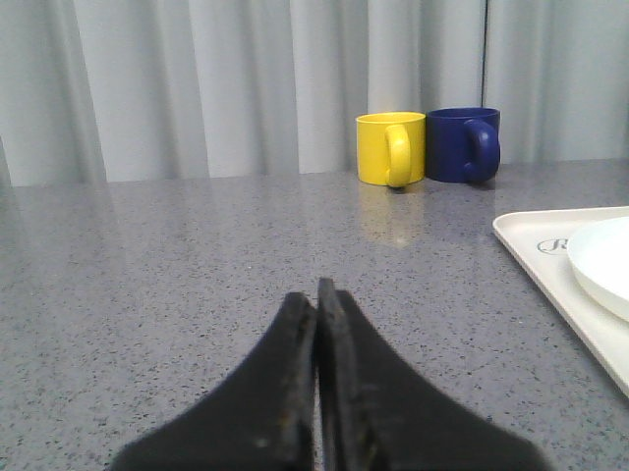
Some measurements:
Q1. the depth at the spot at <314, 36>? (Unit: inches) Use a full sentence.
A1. The camera sees the spot at <314, 36> at a depth of 25.1 inches.

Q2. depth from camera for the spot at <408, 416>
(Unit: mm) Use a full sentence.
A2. The spot at <408, 416> is at a depth of 64 millimetres.

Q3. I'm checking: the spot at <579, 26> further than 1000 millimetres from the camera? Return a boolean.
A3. false

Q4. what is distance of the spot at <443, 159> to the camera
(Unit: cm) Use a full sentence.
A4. In this image, the depth of the spot at <443, 159> is roughly 59.5 centimetres.

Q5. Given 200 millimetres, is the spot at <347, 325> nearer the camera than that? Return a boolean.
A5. true

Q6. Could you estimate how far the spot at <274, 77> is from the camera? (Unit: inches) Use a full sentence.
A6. The range from the camera to the spot at <274, 77> is 26.7 inches.

